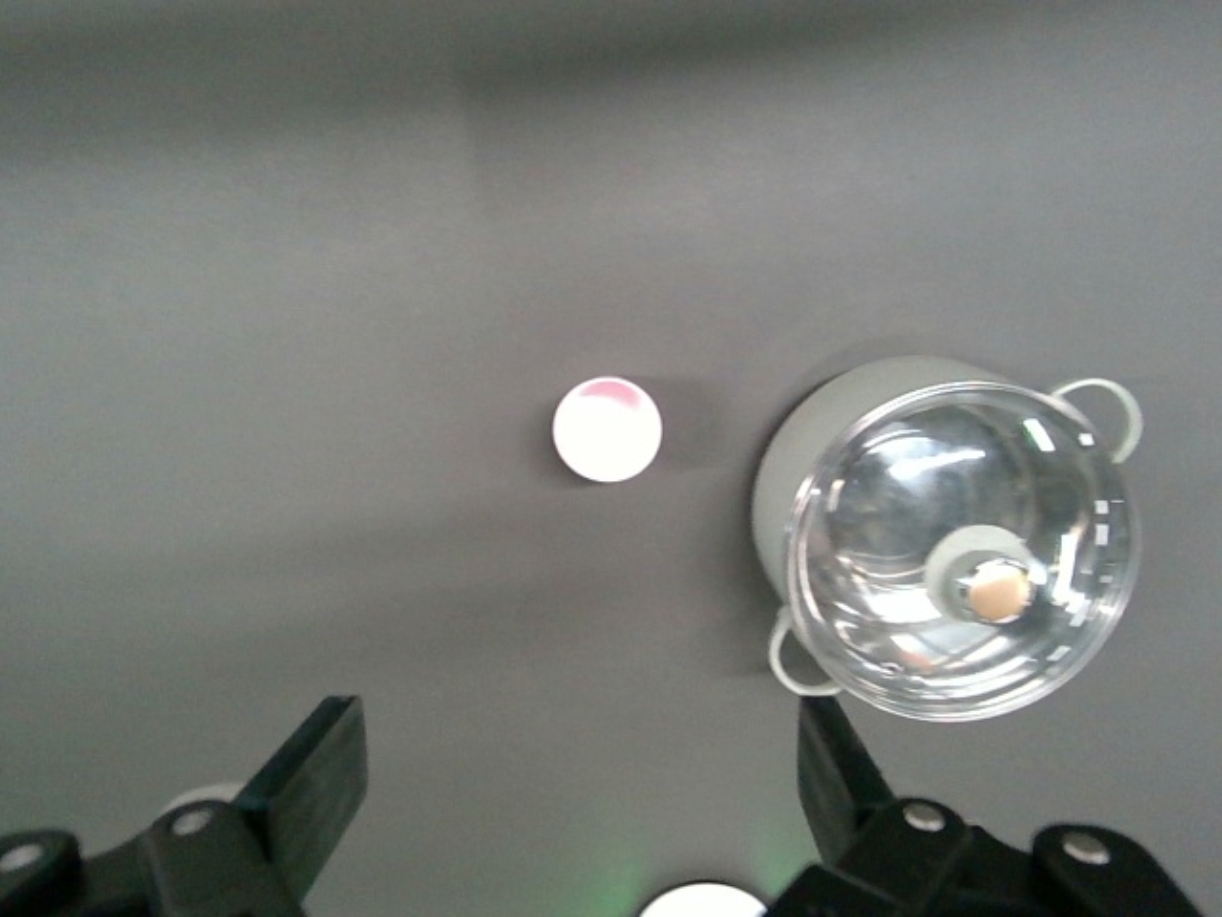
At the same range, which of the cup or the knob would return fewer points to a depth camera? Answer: the knob
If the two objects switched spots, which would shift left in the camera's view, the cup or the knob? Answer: the knob
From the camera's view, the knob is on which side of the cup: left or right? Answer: right
